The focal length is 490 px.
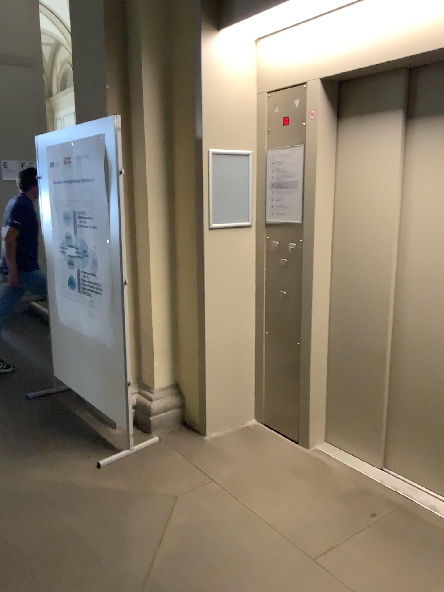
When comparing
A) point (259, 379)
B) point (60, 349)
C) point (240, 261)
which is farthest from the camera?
point (60, 349)

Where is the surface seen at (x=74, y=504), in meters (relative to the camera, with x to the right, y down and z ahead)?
(-0.75, 1.05, 2.48)

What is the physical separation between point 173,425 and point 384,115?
7.36ft

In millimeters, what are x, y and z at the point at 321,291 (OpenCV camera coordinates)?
(566, -17, 2844)

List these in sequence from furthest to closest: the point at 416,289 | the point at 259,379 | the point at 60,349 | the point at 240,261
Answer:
the point at 60,349, the point at 259,379, the point at 240,261, the point at 416,289

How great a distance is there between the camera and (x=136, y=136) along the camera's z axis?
3062mm

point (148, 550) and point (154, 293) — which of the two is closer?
point (148, 550)

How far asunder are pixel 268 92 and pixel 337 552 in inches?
95.4

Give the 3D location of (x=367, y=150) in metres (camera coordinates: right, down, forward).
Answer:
(0.75, -0.75, 2.57)

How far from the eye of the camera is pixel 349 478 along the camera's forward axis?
2684mm

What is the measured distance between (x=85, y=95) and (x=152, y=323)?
5.13 feet

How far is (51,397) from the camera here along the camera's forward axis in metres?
3.76

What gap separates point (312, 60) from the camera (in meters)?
2.60

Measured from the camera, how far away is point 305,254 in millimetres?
2803

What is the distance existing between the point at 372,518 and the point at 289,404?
868mm

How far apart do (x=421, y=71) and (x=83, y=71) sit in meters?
2.09

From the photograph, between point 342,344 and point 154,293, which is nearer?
point 342,344

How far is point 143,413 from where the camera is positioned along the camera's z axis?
124 inches

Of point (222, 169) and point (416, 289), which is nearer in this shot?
point (416, 289)

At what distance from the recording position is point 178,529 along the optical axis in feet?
7.49

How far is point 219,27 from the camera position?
2748 mm

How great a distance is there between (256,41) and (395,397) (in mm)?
2148

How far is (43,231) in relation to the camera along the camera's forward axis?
3676 mm
